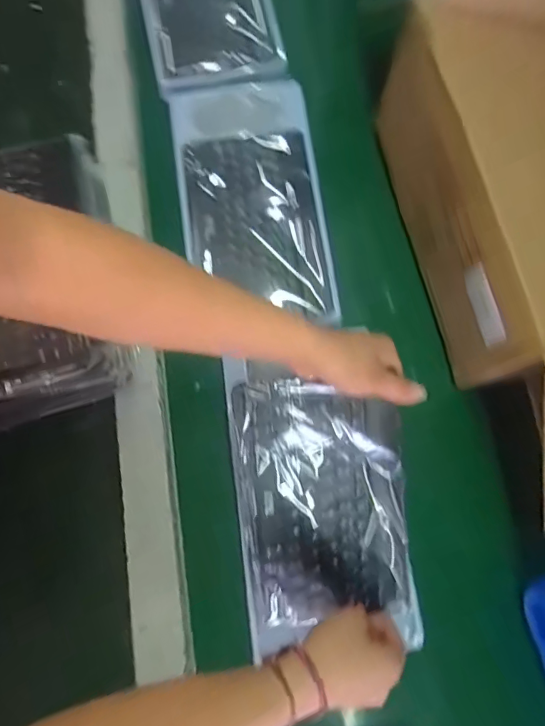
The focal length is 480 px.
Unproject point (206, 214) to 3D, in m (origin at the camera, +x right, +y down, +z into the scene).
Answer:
(-0.078, -0.175, 0.572)

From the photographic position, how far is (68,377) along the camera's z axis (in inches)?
17.75

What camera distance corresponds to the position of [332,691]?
38.0cm

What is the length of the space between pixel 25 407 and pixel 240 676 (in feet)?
0.991

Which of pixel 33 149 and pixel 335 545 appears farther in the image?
pixel 33 149

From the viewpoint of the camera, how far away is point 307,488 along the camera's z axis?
17.61 inches

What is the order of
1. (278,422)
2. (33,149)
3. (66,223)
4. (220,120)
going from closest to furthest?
(66,223)
(278,422)
(33,149)
(220,120)

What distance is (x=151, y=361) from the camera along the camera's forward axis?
0.522 meters

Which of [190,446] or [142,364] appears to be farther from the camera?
[190,446]

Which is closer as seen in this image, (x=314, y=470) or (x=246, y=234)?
(x=314, y=470)

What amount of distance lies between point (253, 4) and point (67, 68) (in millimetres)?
270

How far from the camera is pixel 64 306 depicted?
30.1 centimetres

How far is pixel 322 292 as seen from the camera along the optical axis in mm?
554

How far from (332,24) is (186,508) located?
893mm

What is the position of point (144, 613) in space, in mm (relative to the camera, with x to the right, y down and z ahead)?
(-129, 252, 487)

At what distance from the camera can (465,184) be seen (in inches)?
18.19

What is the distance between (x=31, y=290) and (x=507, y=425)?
0.778 meters

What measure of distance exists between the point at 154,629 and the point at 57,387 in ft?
0.845

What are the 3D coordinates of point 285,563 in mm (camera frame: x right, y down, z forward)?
(12, 189, 458)

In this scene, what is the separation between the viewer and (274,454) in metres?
0.437

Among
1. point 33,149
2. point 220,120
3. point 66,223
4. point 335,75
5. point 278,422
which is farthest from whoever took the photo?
point 335,75

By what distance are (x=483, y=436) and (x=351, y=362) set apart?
54.2cm

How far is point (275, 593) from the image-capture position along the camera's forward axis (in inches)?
18.11
